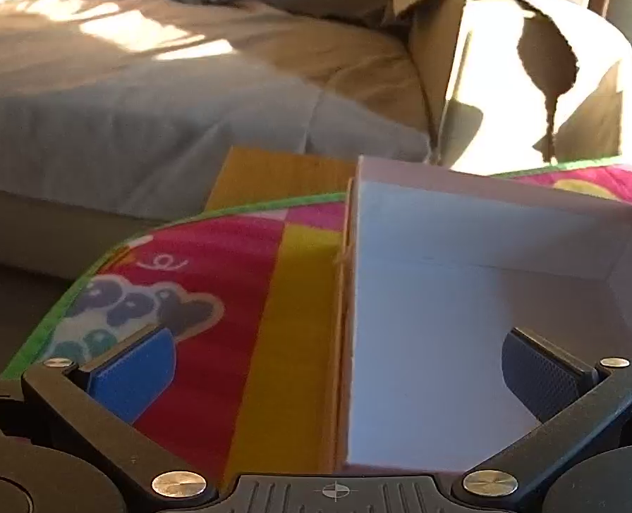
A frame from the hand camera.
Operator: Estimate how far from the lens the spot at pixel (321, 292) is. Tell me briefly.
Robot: It's 300 millimetres away.
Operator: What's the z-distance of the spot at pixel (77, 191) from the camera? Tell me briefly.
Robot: It's about 763 millimetres away.
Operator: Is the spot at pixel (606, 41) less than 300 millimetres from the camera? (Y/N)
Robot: N
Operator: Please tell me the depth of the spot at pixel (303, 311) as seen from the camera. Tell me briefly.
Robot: 285 millimetres or so.
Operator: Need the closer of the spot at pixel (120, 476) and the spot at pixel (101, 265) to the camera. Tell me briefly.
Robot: The spot at pixel (120, 476) is nearer the lens.
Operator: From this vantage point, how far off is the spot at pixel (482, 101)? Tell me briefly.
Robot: It's 665 millimetres away.
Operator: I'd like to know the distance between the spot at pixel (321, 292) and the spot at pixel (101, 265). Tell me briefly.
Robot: My estimate is 133 millimetres.
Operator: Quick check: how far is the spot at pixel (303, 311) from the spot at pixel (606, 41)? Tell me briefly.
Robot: Around 588 millimetres.
